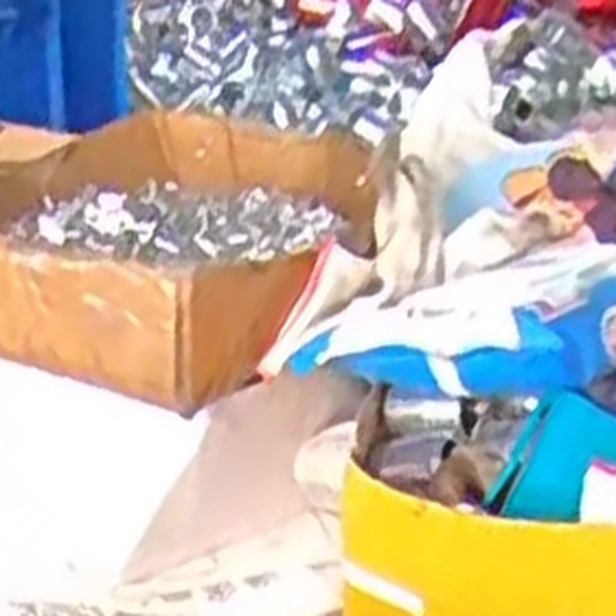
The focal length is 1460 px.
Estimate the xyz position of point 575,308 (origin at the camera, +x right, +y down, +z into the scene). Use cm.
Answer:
(9.6, 0.0, 54.0)

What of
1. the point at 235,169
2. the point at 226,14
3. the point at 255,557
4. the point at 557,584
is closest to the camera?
the point at 557,584

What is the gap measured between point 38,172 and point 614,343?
0.296 meters

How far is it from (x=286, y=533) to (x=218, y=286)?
151 mm

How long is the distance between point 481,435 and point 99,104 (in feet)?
1.434

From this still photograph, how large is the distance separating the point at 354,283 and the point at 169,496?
4.81 inches

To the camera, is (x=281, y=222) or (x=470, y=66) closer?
(x=281, y=222)

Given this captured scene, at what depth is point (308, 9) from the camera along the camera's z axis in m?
1.268

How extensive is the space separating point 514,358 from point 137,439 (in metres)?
0.200

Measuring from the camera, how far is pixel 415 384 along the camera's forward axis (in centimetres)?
55.6

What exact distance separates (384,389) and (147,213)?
0.196 metres

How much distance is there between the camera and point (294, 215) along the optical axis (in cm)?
69.1

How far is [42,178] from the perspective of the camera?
0.698 m

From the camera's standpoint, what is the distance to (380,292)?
1.890 ft

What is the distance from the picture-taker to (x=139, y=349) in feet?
1.854

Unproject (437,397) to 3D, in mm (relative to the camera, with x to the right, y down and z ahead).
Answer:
(49, 34, 561)

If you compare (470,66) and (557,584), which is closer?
(557,584)

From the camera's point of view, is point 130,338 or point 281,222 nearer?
point 130,338

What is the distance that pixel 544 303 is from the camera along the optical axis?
0.522 metres

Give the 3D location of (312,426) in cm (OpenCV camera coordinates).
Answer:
(0.2, 5.1, 62.8)

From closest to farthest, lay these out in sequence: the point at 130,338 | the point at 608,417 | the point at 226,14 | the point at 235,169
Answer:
1. the point at 608,417
2. the point at 130,338
3. the point at 235,169
4. the point at 226,14

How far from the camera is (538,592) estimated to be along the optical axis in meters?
0.469

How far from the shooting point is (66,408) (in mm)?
678
